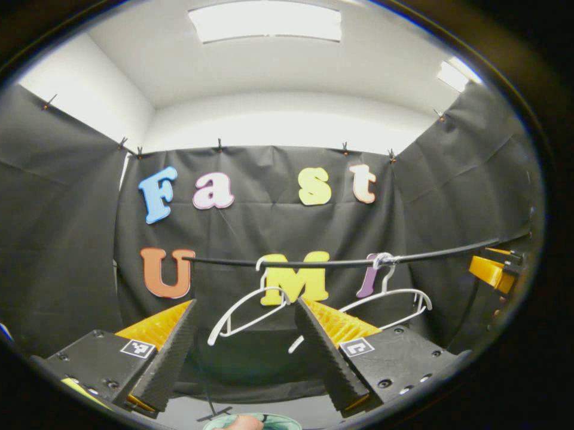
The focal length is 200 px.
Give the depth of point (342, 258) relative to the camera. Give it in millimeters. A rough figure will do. 867
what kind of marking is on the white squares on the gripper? a black and white tag pattern
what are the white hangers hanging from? they're hanging from the black rail in front of the curtain.
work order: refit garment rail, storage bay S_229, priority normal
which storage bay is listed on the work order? S_229
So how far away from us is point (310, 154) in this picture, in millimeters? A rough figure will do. 989
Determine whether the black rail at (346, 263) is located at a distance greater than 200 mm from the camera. yes
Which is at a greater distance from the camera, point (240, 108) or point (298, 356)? point (240, 108)
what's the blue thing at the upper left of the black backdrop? it's a blue letter f.
